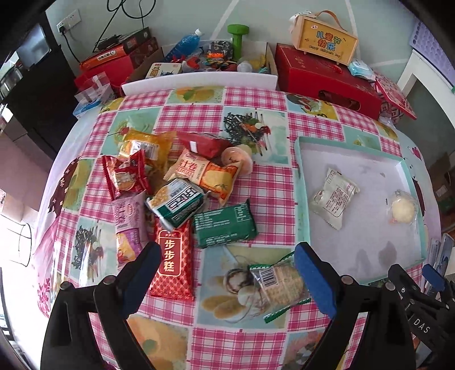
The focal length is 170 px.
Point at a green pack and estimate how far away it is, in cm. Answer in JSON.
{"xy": [225, 225], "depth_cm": 20.7}
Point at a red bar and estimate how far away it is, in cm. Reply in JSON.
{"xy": [172, 265], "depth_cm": 20.3}
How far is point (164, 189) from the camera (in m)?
0.225
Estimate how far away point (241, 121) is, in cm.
29.6
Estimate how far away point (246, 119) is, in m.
0.297
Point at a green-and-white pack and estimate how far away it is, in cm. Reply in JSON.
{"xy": [178, 205], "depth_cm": 20.5}
